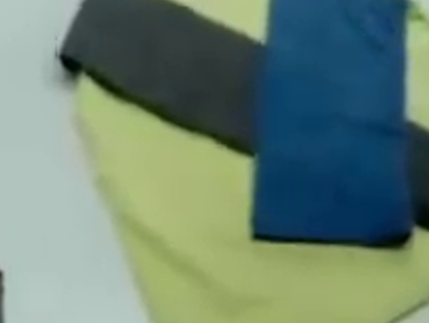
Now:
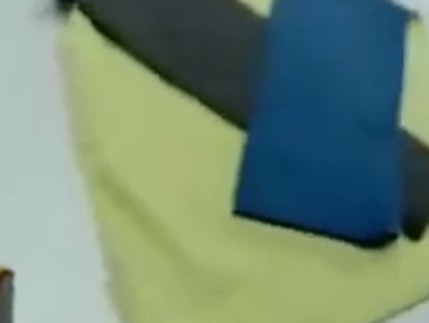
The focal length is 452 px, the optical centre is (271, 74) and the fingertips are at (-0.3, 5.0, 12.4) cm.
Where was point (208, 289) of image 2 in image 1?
[237, 309]
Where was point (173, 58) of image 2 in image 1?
[177, 101]
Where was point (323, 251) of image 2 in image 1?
[343, 258]
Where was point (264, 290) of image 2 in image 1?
[289, 302]
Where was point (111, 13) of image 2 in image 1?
[115, 71]
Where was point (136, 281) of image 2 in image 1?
[171, 310]
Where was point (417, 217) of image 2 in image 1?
out of view
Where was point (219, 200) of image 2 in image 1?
[238, 227]
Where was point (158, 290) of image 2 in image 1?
[191, 315]
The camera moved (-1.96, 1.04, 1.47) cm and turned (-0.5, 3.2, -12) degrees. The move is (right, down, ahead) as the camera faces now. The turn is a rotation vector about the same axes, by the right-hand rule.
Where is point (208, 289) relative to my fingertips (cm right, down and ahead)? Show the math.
In image 1: (237, 309)
Lens distortion: large, but it has little effect on this depth
Without the rotation = (237, 309) rotated by (0.5, -3.2, 12) degrees = (164, 291)
Disparity in x = 164 - 208 = -44 px
Pixels from centre = 164 - 271 = -107 px
Depth = (focal length * move right - pixels from centre * move ahead) / disparity = (452 * (-1.96) - (-107) * 1.47) / (-44) = (-885.92 - (-157.29)) / (-44) = -728.63 / (-44) = 16.6 cm
Right of the camera ≈ -2.5 cm
Down from the camera ≈ 8.6 cm
From the fingertips = (right, down, depth) - fingertips = (-2.5, 8.6, 16.6) - (-0.3, 5.0, 12.4) = (-2.2, 3.6, 4.2) cm
Between the fingers? no
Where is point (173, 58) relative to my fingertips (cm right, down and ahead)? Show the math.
In image 1: (177, 101)
Lens distortion: small
Without the rotation = (177, 101) rotated by (0.5, -3.2, 12) degrees = (147, 74)
Disparity in x = 147 - 173 = -26 px
Pixels from centre = 147 - 271 = -124 px
Depth = (focal length * move right - pixels from centre * move ahead) / disparity = (452 * (-1.96) - (-124) * 1.47) / (-26) = (-885.92 - (-182.28)) / (-26) = -703.64 / (-26) = 27.1 cm
Right of the camera = (x - centre x) * depth / focal length = (173 - 271) * 27.1 / 452 = -5.9 cm
Down from the camera = (y - centre y) * depth / focal length = (58 - 74) * 27.1 / 452 = -1.0 cm
From the fingertips = (right, down, depth) - fingertips = (-5.9, -1.0, 27.1) - (-0.3, 5.0, 12.4) = (-5.6, -6.0, 14.7) cm
Between the fingers? no
